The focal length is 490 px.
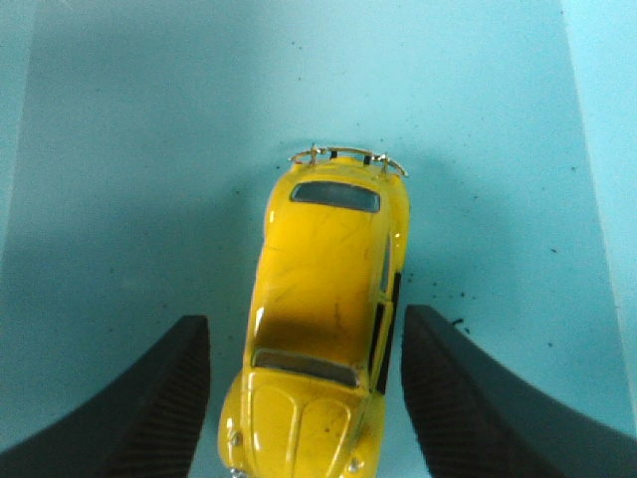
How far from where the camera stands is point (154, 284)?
181mm

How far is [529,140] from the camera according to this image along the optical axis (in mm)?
178

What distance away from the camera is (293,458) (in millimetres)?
122

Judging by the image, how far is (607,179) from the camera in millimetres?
165

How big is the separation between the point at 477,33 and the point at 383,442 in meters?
0.153

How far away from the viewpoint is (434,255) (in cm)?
17.2

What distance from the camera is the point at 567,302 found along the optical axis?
0.163 metres

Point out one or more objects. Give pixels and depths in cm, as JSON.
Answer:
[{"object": "yellow beetle", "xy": [324, 339], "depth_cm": 12.9}, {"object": "blue box", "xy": [130, 148], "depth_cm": 19.6}]

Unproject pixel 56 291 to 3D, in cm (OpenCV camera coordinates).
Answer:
(-9.9, 2.8, 18.5)

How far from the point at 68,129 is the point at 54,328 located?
0.079 metres

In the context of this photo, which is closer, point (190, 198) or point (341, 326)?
point (341, 326)

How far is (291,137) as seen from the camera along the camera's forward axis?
19.0 centimetres

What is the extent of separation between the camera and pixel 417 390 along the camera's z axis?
4.22 inches

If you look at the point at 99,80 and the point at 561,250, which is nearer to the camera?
the point at 561,250

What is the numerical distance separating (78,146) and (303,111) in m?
0.092

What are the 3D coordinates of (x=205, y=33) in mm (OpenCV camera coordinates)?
(-48, -77, 206)

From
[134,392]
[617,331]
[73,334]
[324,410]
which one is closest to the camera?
[134,392]
